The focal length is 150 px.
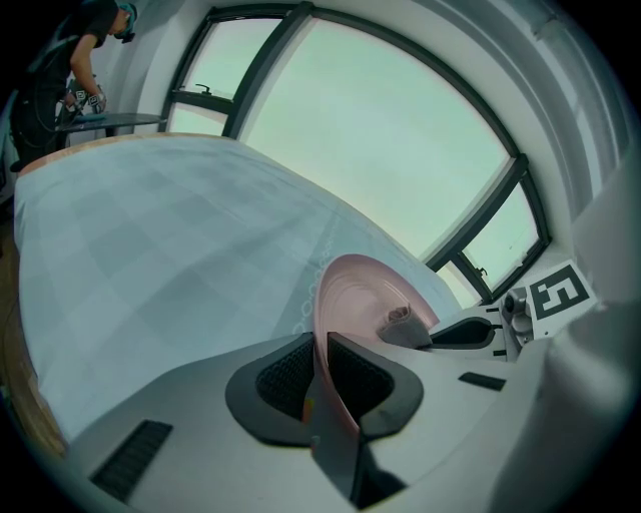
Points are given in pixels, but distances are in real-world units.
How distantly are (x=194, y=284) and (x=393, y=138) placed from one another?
3.369 feet

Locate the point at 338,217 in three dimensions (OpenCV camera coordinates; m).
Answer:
(0.048, -0.112, 0.413)

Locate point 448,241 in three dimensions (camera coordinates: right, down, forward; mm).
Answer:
(876, -111, 861)

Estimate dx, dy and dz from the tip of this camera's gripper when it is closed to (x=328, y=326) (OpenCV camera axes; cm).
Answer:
(-0.1, 1.1, 2.6)

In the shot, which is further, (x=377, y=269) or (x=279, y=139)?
(x=279, y=139)

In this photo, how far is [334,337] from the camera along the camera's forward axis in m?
0.097

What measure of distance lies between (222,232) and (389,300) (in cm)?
24.1

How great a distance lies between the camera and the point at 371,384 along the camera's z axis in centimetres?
6.3

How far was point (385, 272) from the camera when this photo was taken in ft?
0.751

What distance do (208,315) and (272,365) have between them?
0.224 feet

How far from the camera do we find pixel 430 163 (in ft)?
2.258

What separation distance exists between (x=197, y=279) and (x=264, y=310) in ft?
0.207

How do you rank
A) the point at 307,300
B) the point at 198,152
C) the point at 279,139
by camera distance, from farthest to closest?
the point at 279,139
the point at 198,152
the point at 307,300

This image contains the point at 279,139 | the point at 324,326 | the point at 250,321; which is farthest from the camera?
the point at 279,139

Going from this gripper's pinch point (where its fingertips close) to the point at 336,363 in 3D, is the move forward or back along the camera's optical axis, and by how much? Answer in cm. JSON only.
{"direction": "back", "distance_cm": 2.0}

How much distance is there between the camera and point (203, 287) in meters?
0.104

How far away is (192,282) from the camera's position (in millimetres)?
101

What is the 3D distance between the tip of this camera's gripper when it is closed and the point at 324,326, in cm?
2.8

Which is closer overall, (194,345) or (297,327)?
(194,345)

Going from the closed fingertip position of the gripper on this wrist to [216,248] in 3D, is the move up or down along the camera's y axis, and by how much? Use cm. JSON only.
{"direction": "up", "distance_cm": 6.3}

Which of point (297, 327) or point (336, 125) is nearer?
point (297, 327)

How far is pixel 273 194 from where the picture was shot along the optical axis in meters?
0.301

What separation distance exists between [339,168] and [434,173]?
1.897 feet

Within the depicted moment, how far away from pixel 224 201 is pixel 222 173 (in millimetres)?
118

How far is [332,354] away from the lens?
0.094 m

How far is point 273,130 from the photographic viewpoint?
76.1cm

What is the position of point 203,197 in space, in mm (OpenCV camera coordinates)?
(-164, -85, 174)
